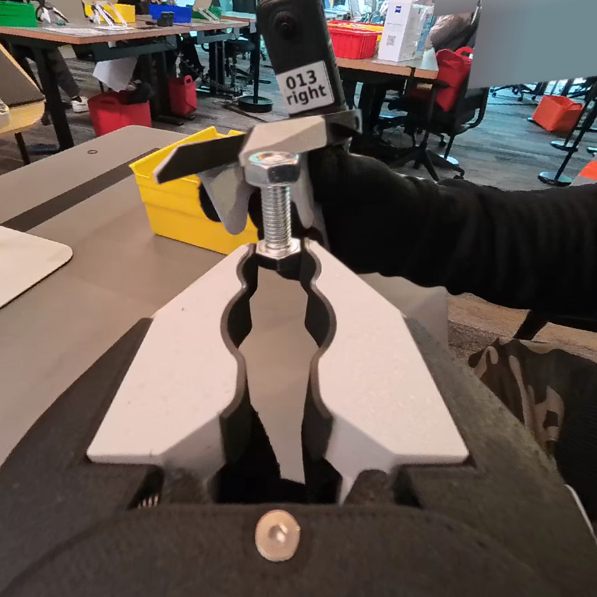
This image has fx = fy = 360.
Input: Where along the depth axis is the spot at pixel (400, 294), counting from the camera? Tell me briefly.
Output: Somewhere near 0.469 meters.
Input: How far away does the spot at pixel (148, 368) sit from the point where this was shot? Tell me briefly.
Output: Its depth is about 0.079 meters.
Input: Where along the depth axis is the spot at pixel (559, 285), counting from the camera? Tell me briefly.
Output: Its depth is about 0.325 meters.
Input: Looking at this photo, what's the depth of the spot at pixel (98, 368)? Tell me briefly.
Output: The spot at pixel (98, 368) sits about 0.078 meters away.
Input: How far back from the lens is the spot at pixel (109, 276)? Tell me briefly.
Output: Depth: 0.432 meters.
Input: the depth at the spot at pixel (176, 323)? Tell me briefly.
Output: 0.091 meters from the camera.
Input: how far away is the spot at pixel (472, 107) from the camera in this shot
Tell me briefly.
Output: It's about 2.323 meters away.
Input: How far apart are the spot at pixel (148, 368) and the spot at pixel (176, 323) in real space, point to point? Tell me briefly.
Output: I get 0.015 meters.
